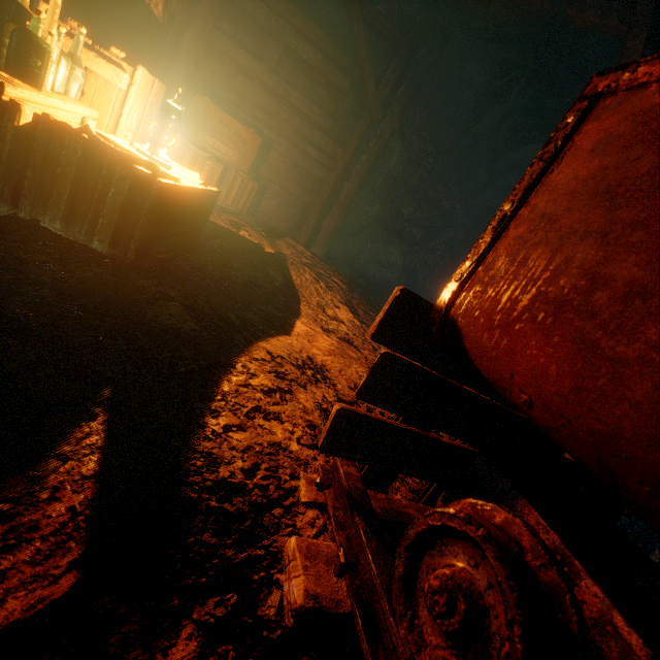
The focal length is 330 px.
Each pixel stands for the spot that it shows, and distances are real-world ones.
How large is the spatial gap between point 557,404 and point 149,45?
5130mm

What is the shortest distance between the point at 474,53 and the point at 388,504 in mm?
7695

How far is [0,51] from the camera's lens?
165 centimetres

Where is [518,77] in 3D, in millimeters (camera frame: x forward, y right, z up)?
(5703, 3253, 4358)

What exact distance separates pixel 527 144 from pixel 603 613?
8441 millimetres

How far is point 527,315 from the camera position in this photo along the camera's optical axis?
71 centimetres

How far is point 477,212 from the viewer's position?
8.38 m

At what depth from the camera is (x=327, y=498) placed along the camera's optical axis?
1170mm

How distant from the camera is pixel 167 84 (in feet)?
17.3

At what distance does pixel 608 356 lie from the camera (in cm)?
54

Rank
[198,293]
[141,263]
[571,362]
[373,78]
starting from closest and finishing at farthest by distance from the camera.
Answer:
[571,362] → [141,263] → [198,293] → [373,78]

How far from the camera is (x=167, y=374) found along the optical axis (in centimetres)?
128

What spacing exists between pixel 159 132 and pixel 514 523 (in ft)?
8.71

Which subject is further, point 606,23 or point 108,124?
point 606,23

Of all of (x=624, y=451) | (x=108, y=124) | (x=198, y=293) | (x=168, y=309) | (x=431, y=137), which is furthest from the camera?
(x=431, y=137)

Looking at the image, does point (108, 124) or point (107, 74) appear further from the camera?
point (108, 124)

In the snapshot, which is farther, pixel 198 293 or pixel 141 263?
pixel 198 293

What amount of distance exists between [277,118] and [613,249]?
22.4 feet

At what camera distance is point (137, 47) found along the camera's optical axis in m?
3.54

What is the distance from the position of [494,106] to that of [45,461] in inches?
322

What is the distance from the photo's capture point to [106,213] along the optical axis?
6.18 ft

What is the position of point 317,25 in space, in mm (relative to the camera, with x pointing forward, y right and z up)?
(6047, -236, 5584)

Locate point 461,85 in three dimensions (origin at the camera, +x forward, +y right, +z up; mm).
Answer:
(6543, 2607, 4856)
